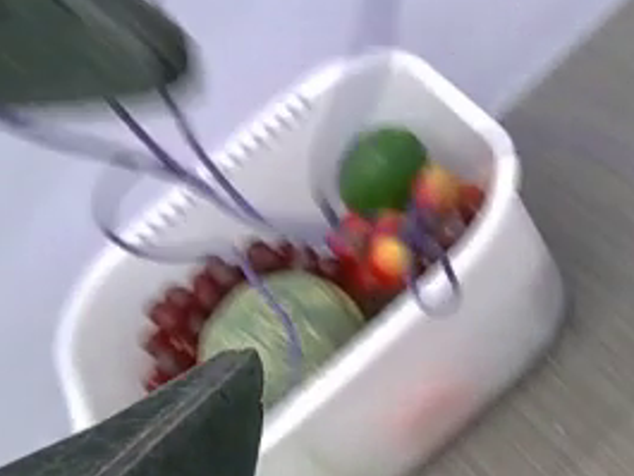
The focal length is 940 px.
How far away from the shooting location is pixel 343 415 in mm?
566

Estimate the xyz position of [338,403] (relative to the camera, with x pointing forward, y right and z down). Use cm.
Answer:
(55.3, 1.3, 9.7)

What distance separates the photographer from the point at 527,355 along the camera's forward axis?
0.624 m

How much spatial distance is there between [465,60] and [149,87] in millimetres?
707

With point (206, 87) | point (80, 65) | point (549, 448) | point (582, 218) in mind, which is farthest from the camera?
point (206, 87)

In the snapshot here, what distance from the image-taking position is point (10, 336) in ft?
2.722

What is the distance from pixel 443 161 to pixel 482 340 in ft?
0.620

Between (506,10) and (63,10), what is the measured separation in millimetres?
722

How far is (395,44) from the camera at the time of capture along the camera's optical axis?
837 millimetres

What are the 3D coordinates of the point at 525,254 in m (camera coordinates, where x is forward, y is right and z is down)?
(0.582, 0.131, 0.011)

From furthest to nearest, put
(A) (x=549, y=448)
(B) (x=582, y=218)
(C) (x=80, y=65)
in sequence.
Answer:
(B) (x=582, y=218)
(A) (x=549, y=448)
(C) (x=80, y=65)

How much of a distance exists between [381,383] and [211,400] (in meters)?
0.442

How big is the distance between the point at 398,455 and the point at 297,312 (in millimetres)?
118

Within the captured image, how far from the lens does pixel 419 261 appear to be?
68.3cm

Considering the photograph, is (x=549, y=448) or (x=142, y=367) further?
(x=142, y=367)

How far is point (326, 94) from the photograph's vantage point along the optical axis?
741 mm

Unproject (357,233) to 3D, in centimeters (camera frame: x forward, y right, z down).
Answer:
(73.2, 3.3, -0.3)

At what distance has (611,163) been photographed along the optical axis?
71.0 centimetres

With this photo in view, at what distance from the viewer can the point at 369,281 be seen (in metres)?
0.705

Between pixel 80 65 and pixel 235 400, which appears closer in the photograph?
pixel 235 400

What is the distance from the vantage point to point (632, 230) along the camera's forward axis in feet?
2.158

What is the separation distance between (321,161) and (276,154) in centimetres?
3.6
